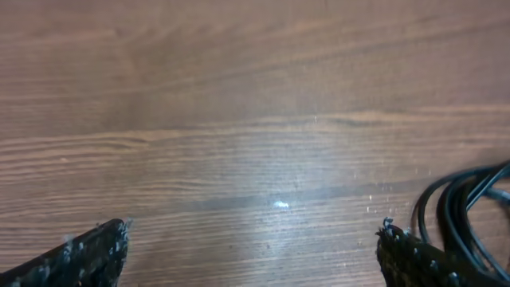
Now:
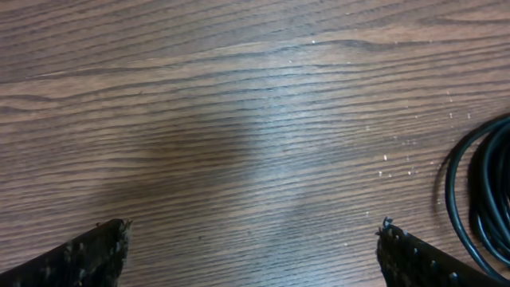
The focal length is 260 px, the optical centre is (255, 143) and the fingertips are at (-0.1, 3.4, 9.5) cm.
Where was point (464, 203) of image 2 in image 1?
[437, 239]
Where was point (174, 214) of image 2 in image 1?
[214, 225]
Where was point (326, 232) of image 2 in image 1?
[328, 252]
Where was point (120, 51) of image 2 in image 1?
[193, 116]
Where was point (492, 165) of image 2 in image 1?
[451, 207]
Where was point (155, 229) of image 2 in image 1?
[199, 236]
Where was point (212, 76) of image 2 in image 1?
[249, 134]
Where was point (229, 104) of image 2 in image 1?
[259, 152]
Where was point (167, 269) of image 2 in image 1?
[203, 271]
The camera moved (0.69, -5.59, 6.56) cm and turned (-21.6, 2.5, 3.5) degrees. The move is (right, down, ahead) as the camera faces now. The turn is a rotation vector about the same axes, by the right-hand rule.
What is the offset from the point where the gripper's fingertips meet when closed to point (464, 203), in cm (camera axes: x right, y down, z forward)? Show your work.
Match in image 1: (437, 239)
Lens distortion: small
With the camera's turn undone = (437, 239) rotated by (21.6, -2.5, -3.5) degrees = (414, 126)
Disparity in y = 126 − 203 = -77 px
Pixels from centre = 126 − 143 = -17 px
Depth = (focal length × move down − pixels from centre × move ahead) / disparity = (260 × (-5.59) − (-17) × 6.56) / (-77) = (-1453.4 − (-111.52)) / (-77) = -1341.88 / (-77) = 17.4 cm
Right of the camera ≈ 14.2 cm
Down from the camera ≈ 4.1 cm
From the fingertips = (right, down, depth) − fingertips = (14.2, 4.1, 17.4) − (-0.1, 3.4, 9.5) = (14.3, 0.7, 7.9) cm
Would the fingertips close on that exact spot? no
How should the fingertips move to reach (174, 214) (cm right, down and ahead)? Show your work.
Match in image 1: (214, 225)
Lens distortion: small
With the camera's turn undone = (214, 225) rotated by (21.6, -2.5, -3.5) degrees = (206, 127)
Disparity in y = 127 − 214 = -87 px
Pixels from centre = 127 − 143 = -16 px
Depth = (focal length × move down − pixels from centre × move ahead) / disparity = (260 × (-5.59) − (-16) × 6.56) / (-87) = (-1453.4 − (-104.96)) / (-87) = -1348.44 / (-87) = 15.5 cm
Right of the camera = (x − centre x) × depth / focal length = (174 − 255) × 15.5 / 260 = -4.8 cm
Down from the camera = (y − centre y) × depth / focal length = (214 − 143) × 15.5 / 260 = 4.2 cm
From the fingertips = (right, down, depth) − fingertips = (-4.8, 4.2, 15.5) − (-0.1, 3.4, 9.5) = (-4.7, 0.8, 6.0) cm
Would the fingertips close on that exact spot? no
